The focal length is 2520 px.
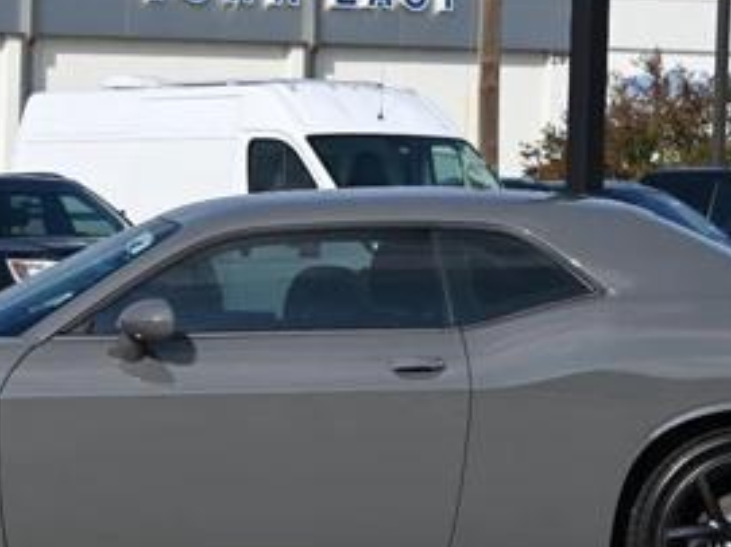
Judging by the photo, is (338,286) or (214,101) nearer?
(338,286)

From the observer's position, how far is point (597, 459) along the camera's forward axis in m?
7.98

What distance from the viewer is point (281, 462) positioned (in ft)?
25.7

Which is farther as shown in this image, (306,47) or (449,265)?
(306,47)

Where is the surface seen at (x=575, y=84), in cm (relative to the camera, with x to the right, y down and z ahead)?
(94, -85, 1133)

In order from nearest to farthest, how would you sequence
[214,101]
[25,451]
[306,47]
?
[25,451] → [214,101] → [306,47]

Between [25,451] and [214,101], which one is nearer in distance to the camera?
[25,451]

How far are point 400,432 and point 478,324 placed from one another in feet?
1.51

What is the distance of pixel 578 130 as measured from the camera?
11.1 metres

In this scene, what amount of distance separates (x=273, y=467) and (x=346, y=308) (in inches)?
22.7

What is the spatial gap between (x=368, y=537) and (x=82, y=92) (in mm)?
19527

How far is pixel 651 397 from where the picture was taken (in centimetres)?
800

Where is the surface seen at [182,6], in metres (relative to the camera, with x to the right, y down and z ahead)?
(-3.49, -5.09, 47.89)

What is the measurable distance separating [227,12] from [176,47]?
1236 millimetres

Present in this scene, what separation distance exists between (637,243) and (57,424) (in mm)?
1983

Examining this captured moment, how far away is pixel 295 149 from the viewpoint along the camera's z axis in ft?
76.4

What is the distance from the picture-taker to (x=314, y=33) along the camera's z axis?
49097 millimetres

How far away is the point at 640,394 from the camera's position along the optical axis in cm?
799

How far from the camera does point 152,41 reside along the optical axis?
1876 inches

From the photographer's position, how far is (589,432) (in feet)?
26.1

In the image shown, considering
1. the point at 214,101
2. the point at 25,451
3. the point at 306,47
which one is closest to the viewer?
the point at 25,451

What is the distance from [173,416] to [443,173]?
49.3 feet

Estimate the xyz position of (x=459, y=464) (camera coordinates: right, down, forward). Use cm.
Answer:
(29, 60, 791)
